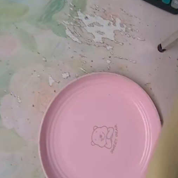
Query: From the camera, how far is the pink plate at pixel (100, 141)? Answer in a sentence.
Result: Its depth is about 39.9 cm.
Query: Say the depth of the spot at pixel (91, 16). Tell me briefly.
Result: Approximately 43.1 cm.
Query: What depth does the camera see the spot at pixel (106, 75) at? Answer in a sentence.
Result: It's roughly 40.3 cm from the lens.
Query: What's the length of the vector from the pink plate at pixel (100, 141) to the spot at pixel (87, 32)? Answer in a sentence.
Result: It comes to 17.7 cm.
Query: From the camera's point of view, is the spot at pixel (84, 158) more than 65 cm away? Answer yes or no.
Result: no
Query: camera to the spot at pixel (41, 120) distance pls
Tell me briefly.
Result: Approximately 39.7 cm.
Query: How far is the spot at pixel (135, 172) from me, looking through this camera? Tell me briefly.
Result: 39.5 cm from the camera.
